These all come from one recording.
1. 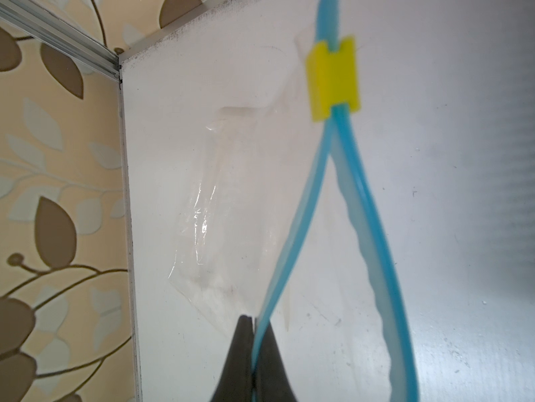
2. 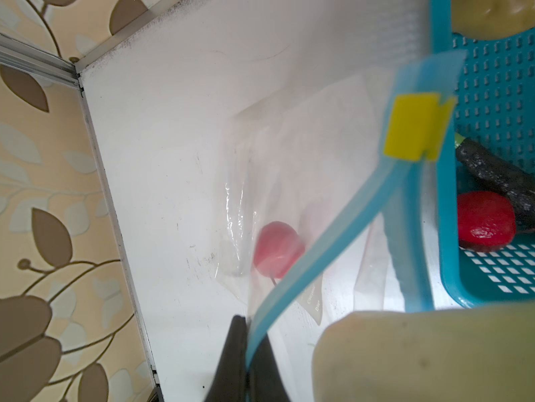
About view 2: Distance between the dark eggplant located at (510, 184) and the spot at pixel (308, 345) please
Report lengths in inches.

13 in

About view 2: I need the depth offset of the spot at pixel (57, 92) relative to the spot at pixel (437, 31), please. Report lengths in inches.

7 in

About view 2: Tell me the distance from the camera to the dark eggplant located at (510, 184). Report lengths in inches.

11 in

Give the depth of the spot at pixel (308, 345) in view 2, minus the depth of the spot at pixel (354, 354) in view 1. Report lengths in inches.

4 in

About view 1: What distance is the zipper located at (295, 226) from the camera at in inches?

12 in

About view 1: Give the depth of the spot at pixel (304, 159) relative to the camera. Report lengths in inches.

11 in

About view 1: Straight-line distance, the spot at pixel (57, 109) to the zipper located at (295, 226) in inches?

16 in

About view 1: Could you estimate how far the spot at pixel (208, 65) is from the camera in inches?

14 in

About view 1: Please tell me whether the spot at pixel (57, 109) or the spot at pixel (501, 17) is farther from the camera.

the spot at pixel (57, 109)

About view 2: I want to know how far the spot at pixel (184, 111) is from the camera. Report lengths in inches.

15 in

